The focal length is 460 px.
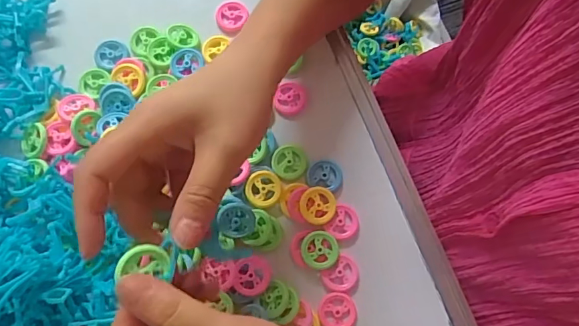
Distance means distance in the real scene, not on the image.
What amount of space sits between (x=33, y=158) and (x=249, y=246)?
7.51 inches

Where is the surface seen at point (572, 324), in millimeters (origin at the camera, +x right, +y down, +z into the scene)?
(183, 104, 296)

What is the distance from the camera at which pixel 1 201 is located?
0.363 meters

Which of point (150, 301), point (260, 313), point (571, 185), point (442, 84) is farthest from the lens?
point (442, 84)

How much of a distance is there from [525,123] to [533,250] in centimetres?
8.4

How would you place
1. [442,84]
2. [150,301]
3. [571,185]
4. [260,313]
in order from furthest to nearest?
[442,84] → [260,313] → [571,185] → [150,301]

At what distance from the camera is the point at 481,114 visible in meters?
0.325

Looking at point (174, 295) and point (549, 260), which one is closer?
point (174, 295)

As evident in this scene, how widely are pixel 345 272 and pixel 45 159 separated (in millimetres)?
262

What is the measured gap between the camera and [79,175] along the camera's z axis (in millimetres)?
236

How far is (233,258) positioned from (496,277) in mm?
200

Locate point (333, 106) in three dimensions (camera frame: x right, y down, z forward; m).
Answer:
(0.040, -0.052, 0.418)

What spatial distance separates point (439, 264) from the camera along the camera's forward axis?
0.375 m

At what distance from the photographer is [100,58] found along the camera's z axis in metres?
0.409

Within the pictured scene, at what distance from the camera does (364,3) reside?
0.399m

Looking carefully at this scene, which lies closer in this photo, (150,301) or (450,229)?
(150,301)

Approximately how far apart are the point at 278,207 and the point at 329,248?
0.175 ft

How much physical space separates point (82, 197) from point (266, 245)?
0.166 metres

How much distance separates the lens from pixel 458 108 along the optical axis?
39.7cm

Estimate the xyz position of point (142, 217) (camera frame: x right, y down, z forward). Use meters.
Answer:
(-0.085, 0.031, 0.267)

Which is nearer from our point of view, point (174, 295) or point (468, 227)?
point (174, 295)

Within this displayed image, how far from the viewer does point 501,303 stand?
34.9 centimetres

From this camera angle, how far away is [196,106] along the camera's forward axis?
0.255 metres
